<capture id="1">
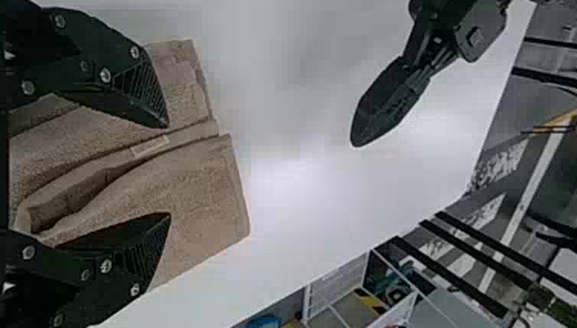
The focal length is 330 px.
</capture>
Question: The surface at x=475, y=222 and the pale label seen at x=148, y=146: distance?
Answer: It's about 168.9in.

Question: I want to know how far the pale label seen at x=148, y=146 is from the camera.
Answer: Around 10.4in.

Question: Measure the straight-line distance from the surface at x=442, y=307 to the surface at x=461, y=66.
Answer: Around 88.9in, point to point.

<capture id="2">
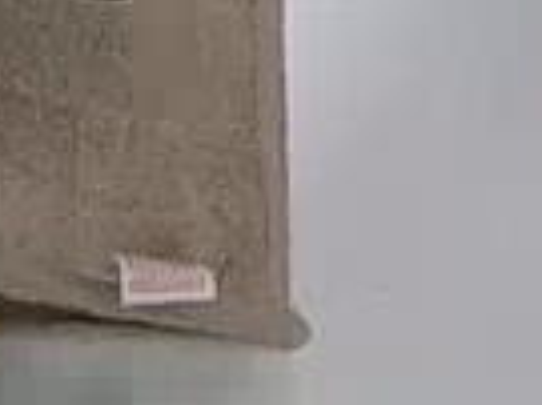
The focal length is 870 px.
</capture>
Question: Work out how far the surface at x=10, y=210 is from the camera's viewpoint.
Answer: Roughly 9.8in from the viewpoint.

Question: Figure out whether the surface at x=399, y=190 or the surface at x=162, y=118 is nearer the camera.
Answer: That would be the surface at x=162, y=118.

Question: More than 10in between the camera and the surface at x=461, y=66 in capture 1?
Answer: Yes

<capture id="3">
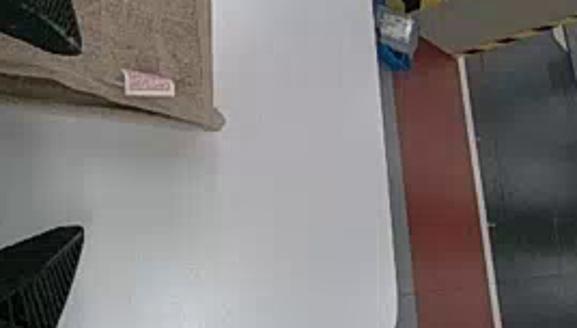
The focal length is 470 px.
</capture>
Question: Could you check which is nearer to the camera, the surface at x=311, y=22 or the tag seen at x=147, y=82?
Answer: The tag seen at x=147, y=82 is nearer.

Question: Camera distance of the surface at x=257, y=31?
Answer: About 13.3in.

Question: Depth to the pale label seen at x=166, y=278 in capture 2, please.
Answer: Its depth is about 9.9in.

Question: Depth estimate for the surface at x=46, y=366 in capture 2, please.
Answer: I'd say 10.1in.

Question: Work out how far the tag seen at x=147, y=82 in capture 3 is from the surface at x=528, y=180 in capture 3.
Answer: Just about 155.8in.

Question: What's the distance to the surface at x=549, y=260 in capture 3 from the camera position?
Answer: That's 147.5in.

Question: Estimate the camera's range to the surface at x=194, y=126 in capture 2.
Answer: I'd say 11.5in.

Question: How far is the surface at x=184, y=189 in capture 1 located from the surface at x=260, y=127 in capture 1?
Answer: Looks like 4.8in.

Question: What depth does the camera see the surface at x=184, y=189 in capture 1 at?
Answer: The depth is 11.5in.

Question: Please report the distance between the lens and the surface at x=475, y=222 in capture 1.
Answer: It's roughly 150.9in from the lens.

